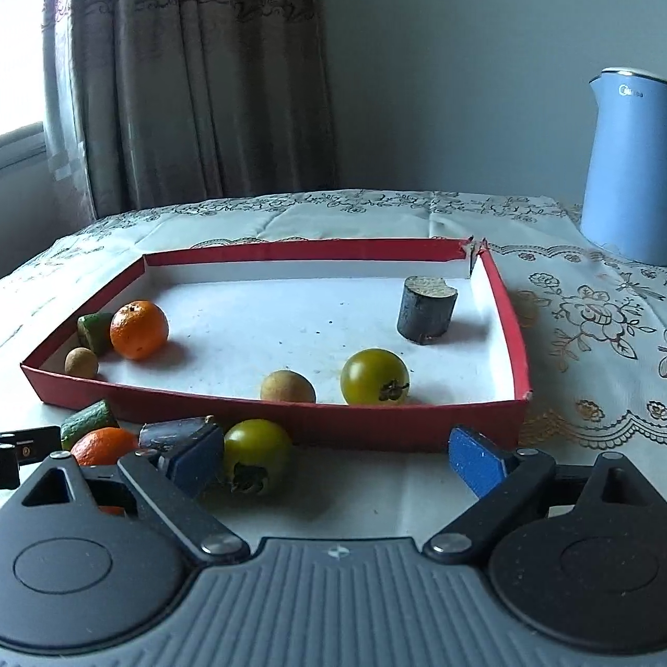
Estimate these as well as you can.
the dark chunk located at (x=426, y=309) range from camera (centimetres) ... 24
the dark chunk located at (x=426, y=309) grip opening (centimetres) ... 3
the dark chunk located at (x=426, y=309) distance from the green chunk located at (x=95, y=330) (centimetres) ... 24
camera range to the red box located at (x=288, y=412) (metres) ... 0.17
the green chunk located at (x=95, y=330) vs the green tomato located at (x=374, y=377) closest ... green tomato
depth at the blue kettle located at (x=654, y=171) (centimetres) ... 30
